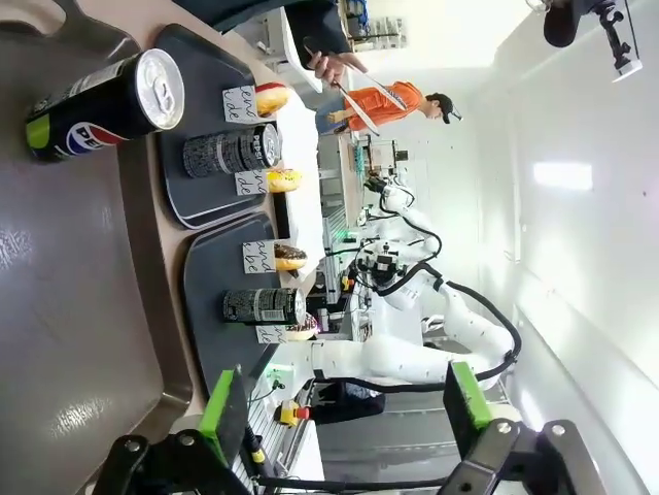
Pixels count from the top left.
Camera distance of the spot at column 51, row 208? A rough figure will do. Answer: 23cm or so.
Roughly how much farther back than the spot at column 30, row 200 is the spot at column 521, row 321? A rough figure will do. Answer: That's about 269cm.
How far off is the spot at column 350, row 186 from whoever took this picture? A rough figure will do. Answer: The camera is 240cm from the spot at column 350, row 186.
